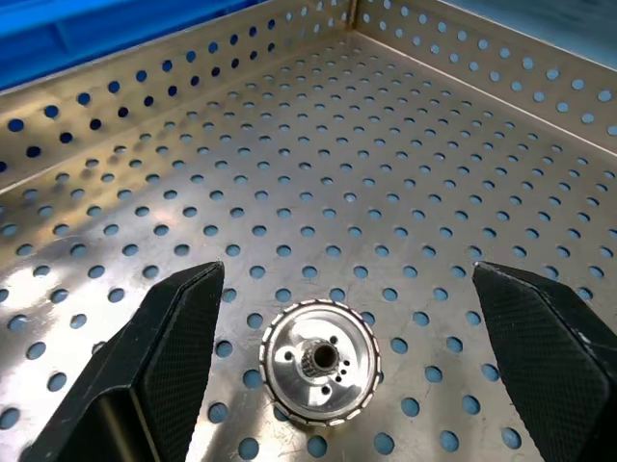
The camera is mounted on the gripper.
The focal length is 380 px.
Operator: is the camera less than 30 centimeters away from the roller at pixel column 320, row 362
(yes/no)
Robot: yes
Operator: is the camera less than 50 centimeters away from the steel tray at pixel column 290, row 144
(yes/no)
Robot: yes
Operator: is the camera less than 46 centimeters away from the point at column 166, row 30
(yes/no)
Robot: yes
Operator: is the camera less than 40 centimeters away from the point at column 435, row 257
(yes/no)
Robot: yes
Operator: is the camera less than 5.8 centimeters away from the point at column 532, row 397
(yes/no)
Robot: no
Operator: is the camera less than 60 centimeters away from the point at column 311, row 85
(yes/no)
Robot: yes
